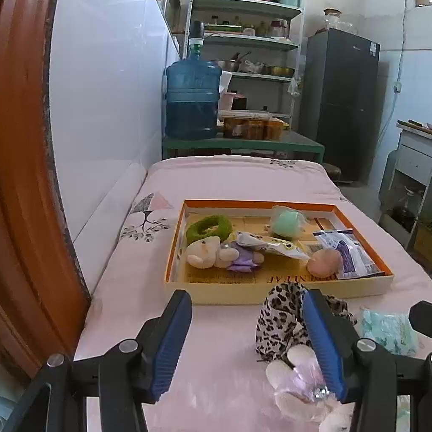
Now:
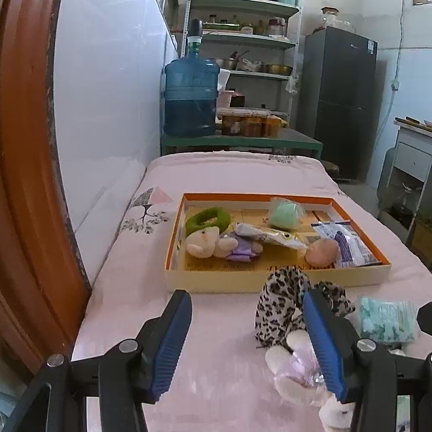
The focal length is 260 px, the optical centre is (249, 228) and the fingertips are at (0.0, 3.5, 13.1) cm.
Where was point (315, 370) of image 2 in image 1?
[316, 386]
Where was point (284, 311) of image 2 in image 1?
[285, 326]
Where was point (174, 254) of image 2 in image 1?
[174, 264]
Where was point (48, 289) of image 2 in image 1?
[45, 298]
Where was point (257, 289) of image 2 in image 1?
[258, 301]
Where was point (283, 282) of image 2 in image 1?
[284, 297]
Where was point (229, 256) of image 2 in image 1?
[230, 267]
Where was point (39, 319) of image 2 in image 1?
[36, 326]
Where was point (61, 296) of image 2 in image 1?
[58, 303]
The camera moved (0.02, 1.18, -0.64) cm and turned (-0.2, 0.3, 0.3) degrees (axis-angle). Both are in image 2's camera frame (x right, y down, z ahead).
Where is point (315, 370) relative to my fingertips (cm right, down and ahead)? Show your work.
Match in image 1: (316, 386)
Lens distortion: too large to triangulate
Depth ≈ 19.2 cm
Right of the camera ≈ 5.6 cm
Down from the camera ≈ 12.1 cm
Offset = (right, down, depth) − fingertips = (5.6, 12.1, 19.2) − (0.0, 3.5, 13.1) = (5.6, 8.6, 6.1) cm
Between the fingers? no
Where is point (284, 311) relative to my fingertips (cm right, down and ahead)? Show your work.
Match in image 1: (285, 326)
Lens distortion: too large to triangulate
Depth ≈ 23.1 cm
Right of the camera ≈ 3.3 cm
Down from the camera ≈ 7.7 cm
Offset = (right, down, depth) − fingertips = (3.3, 7.7, 23.1) − (0.0, 3.5, 13.1) = (3.3, 4.2, 10.0) cm
Between the fingers? no
